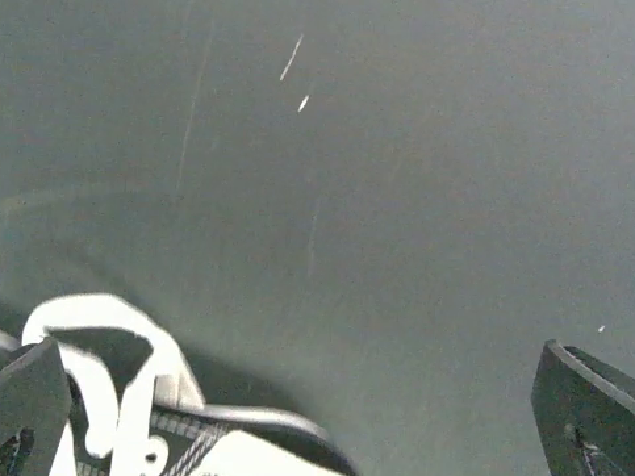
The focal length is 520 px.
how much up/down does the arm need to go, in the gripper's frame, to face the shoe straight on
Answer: Down: 80 mm
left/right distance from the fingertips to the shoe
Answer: Left: 49 mm
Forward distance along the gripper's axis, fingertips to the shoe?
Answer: 47 mm
